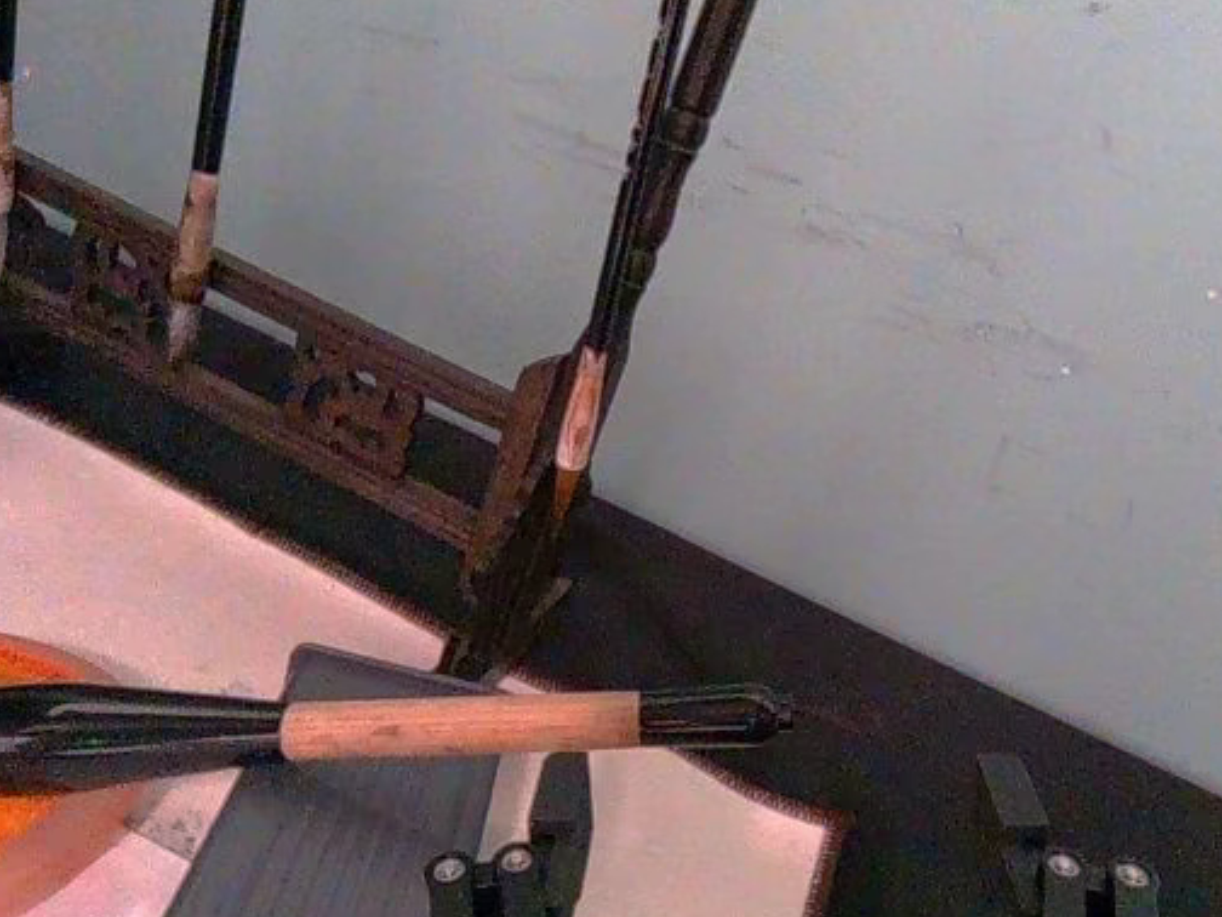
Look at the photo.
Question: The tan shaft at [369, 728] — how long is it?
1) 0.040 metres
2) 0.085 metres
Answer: 2

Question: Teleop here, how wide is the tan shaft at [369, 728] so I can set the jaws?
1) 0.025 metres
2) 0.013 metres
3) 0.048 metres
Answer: 2

